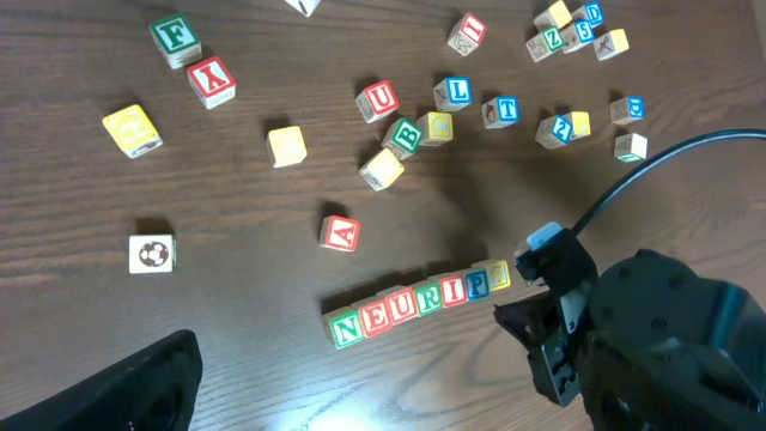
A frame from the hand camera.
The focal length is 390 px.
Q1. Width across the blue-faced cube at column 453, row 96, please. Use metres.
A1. 0.042 m

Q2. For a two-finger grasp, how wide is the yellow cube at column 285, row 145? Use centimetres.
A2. 3.2 cm

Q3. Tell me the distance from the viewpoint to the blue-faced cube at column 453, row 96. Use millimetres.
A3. 436 mm

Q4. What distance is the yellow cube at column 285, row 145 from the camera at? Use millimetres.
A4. 362 mm

